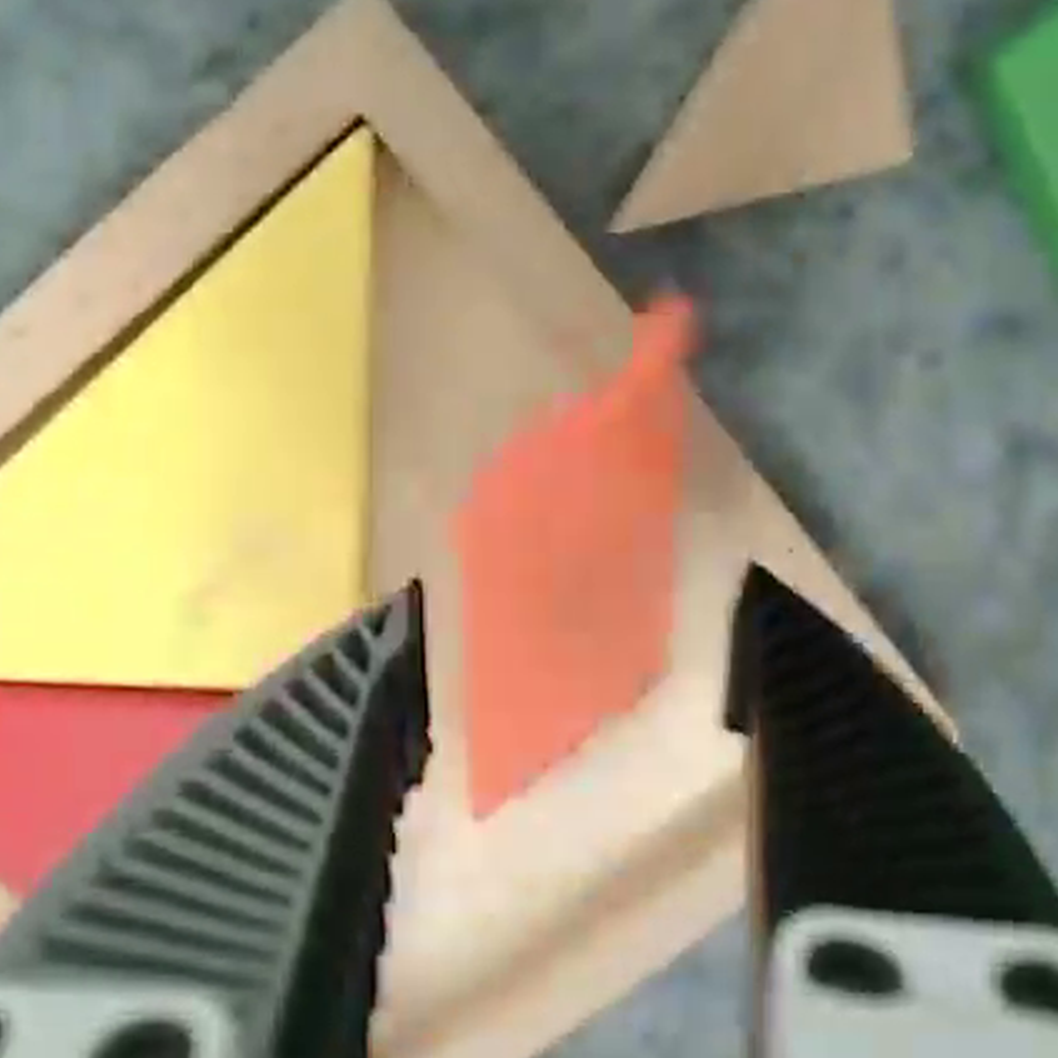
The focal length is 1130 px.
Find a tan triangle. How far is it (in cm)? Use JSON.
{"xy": [791, 76], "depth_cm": 12.7}
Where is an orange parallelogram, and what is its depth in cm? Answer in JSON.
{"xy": [566, 561], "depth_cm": 13.8}
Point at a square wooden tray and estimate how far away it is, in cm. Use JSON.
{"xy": [506, 223], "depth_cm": 12.3}
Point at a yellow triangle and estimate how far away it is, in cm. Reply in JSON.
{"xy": [181, 501], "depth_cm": 13.3}
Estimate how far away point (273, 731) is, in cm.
10.1
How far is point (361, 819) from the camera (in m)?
0.097
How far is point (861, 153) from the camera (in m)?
0.130
